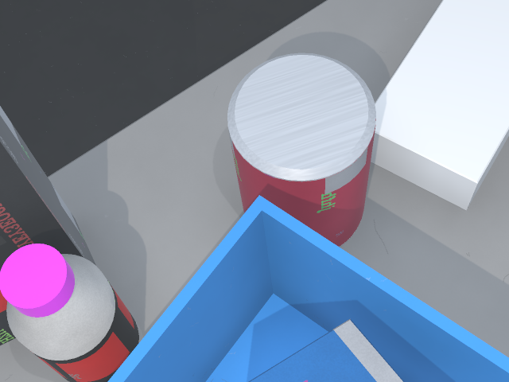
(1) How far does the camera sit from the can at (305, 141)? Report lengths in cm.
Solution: 38.4 cm
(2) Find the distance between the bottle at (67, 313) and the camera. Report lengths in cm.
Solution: 35.9 cm
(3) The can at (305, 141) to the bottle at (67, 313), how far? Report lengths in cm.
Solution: 13.7 cm
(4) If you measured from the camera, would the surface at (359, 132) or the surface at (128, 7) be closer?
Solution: the surface at (359, 132)
